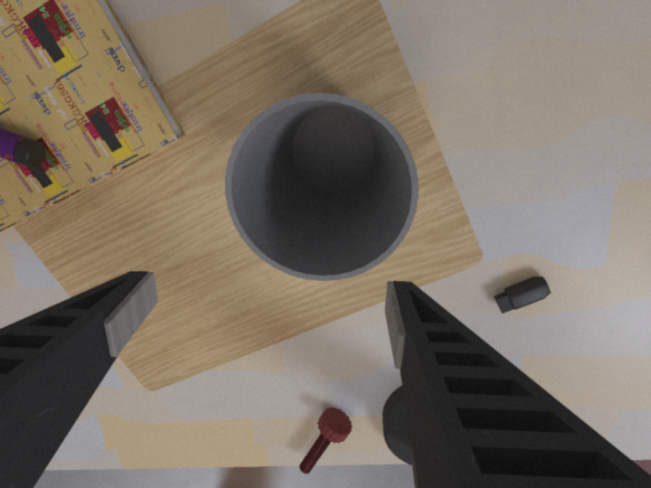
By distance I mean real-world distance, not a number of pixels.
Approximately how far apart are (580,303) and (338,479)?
1.38 meters

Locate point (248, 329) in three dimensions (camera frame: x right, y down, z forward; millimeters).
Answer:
(-65, 71, 361)

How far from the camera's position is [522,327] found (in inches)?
13.44

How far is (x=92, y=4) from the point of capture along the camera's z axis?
0.847ft

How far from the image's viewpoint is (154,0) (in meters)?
0.27

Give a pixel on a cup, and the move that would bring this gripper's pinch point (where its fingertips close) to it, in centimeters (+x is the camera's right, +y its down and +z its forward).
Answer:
(321, 186), offset (1.1, -5.3, 19.2)

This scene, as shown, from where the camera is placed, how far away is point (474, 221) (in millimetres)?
310

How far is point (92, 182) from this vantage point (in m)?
0.30

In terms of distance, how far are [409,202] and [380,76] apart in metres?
0.12

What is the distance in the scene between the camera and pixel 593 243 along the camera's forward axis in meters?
0.31

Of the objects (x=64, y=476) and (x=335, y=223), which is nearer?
(x=335, y=223)

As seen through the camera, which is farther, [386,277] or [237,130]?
[386,277]

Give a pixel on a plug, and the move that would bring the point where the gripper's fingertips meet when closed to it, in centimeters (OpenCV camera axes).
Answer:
(523, 294), offset (15.8, 2.4, 20.4)

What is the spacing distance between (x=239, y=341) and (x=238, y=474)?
4.451 ft

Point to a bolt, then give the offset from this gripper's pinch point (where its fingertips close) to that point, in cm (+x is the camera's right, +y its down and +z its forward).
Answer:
(331, 431), offset (1.9, 14.5, 25.1)

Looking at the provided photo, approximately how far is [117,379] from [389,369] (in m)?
0.25

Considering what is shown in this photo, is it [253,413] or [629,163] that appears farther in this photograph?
[253,413]

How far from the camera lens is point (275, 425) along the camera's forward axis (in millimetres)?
401

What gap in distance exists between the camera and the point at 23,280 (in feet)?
1.18

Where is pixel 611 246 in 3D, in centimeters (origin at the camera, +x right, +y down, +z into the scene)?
(20.5, 0.2, 31.0)
